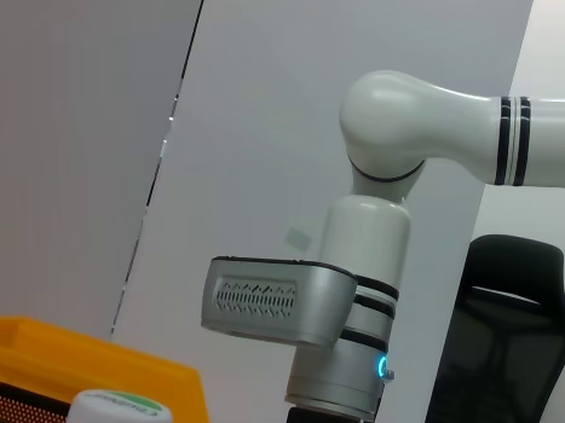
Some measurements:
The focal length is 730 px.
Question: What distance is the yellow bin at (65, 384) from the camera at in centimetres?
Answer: 52.2

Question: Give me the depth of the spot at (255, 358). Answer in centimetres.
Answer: 89.7

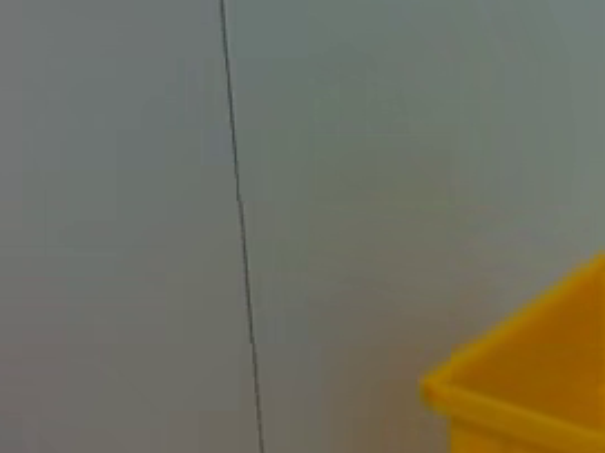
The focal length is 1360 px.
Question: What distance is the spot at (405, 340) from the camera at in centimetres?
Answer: 57.6

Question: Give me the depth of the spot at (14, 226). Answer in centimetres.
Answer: 41.3

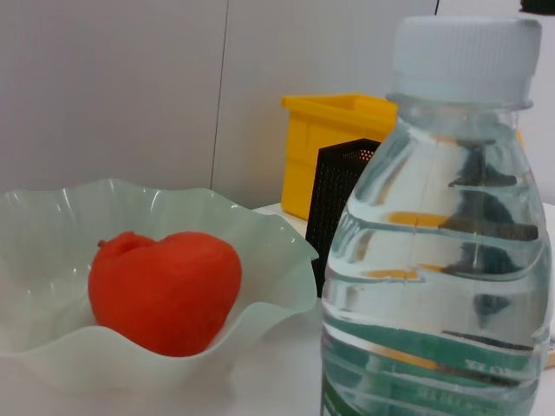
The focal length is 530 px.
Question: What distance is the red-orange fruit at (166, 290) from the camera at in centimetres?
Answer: 26.1

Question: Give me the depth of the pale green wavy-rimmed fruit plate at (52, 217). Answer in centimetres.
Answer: 35.4

